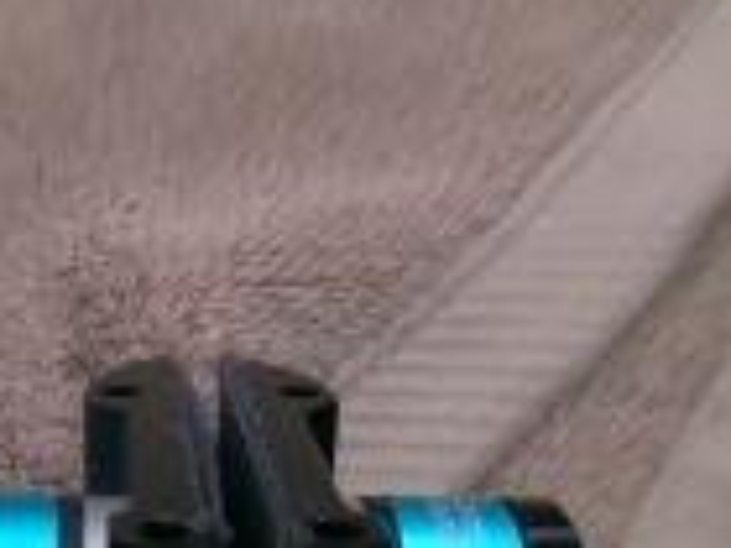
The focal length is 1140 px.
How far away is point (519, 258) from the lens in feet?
0.52

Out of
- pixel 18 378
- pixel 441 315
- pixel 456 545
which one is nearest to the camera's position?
pixel 456 545

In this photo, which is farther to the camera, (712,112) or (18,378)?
(712,112)

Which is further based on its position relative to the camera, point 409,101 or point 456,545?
point 409,101

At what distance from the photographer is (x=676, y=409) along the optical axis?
150mm

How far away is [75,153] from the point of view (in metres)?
0.15

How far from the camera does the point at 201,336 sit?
5.06 inches

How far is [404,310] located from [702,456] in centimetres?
4.0

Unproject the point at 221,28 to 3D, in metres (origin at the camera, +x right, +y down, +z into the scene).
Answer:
(-0.022, -0.036, 0.173)

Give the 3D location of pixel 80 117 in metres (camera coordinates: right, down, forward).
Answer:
(-0.039, -0.022, 0.156)

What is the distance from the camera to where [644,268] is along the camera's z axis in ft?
0.53

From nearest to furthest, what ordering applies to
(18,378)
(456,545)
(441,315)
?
(456,545)
(18,378)
(441,315)

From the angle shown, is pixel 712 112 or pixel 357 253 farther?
pixel 712 112

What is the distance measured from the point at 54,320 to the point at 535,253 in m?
0.07

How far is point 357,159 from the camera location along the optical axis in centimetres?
16.4

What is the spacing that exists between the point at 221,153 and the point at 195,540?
90 millimetres

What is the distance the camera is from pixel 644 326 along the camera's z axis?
0.516 ft

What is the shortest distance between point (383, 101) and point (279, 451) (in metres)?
0.09

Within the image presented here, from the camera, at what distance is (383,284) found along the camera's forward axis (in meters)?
0.15

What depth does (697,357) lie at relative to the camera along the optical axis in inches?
6.16

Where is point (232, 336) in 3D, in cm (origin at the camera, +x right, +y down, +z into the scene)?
(-1.5, 0.7, 13.0)

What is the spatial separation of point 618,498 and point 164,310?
53 millimetres

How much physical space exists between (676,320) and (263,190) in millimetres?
56
